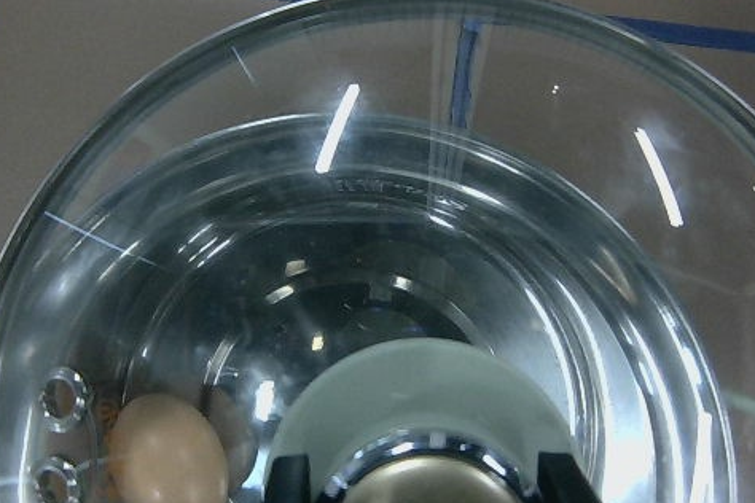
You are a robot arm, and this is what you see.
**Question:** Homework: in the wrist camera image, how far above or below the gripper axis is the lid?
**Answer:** The up/down move of the end effector in its own frame that lines it up with the lid is 3 inches up.

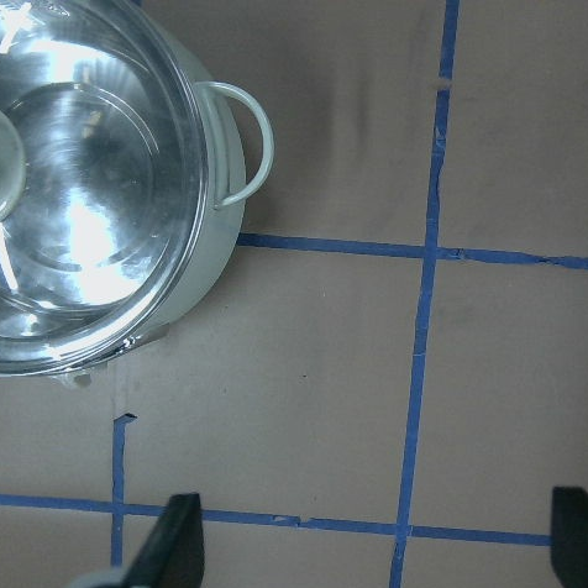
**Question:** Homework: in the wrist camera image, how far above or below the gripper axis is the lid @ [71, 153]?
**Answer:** The up/down move of the end effector in its own frame that lines it up with the lid @ [71, 153] is 5 inches up.

